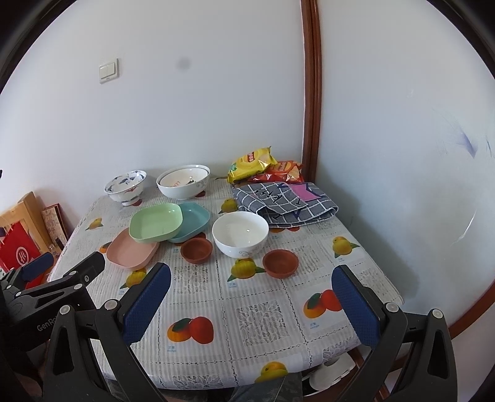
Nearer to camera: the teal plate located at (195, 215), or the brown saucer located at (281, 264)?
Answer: the brown saucer
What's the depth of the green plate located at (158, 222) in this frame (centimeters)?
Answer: 46.5 cm
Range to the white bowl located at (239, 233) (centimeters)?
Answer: 45.0 cm
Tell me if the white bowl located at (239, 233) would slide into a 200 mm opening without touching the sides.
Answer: yes
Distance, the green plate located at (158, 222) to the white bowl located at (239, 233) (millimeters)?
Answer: 221 mm
